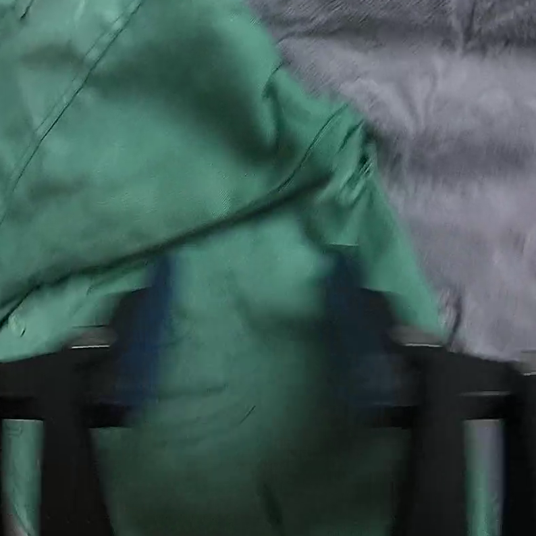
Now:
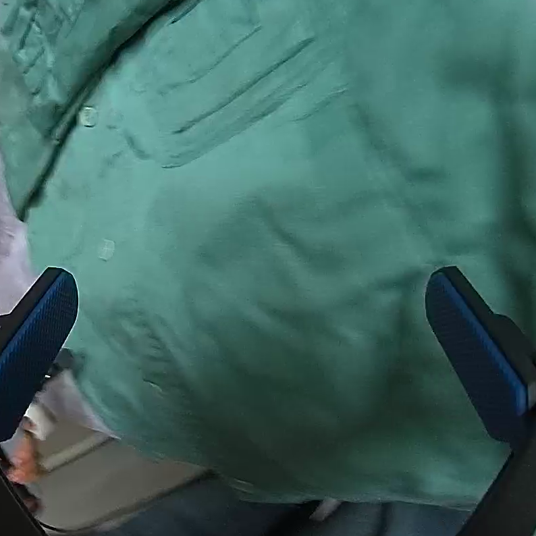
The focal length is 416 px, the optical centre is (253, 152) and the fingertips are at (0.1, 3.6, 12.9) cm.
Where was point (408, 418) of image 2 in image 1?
out of view
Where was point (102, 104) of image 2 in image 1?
[30, 321]
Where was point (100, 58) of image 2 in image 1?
[23, 287]
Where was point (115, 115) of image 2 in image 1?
[40, 338]
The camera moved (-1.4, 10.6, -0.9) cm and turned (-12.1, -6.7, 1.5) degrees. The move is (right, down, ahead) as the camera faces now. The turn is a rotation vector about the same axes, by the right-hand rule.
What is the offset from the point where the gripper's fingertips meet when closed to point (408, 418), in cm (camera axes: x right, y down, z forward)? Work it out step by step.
Match in image 1: out of view, so can't triangulate
Estimated depth ≈ 13.3 cm
Right of the camera ≈ 6.2 cm
Down from the camera ≈ 10.6 cm
Offset = (right, down, depth) - fingertips = (6.2, 10.6, 13.3) - (0.1, 3.6, 12.9) = (6.1, 7.0, 0.4) cm
Between the fingers? no
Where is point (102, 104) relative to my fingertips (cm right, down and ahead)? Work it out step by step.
Match in image 1: (30, 321)
Lens distortion: too large to triangulate
Estimated depth ≈ 30.1 cm
Right of the camera ≈ -11.6 cm
Down from the camera ≈ -3.7 cm
Offset = (right, down, depth) - fingertips = (-11.6, -3.7, 30.1) - (0.1, 3.6, 12.9) = (-11.7, -7.3, 17.2) cm
Between the fingers? no
